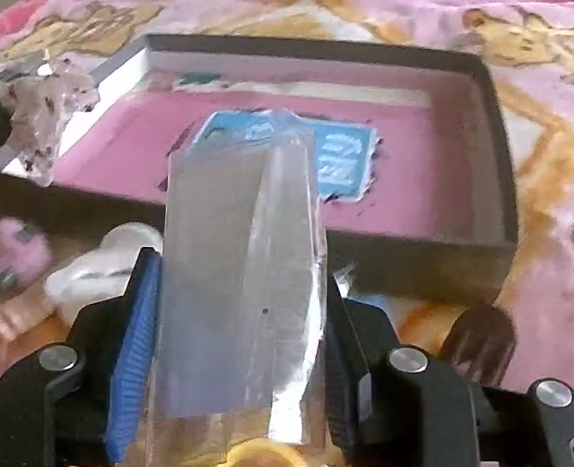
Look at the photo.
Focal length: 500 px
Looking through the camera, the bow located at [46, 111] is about 18.2 cm away.
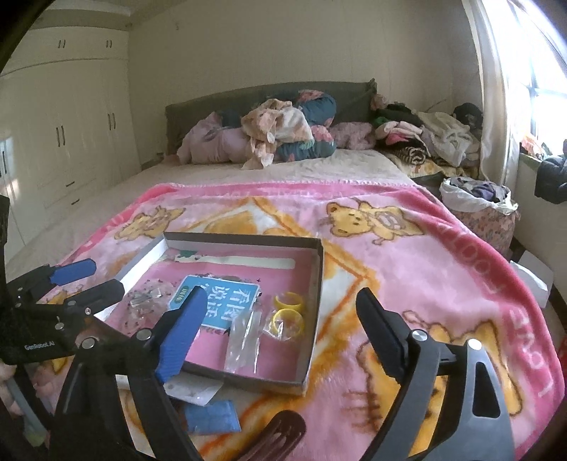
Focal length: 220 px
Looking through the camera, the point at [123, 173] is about 214.5 cm away.
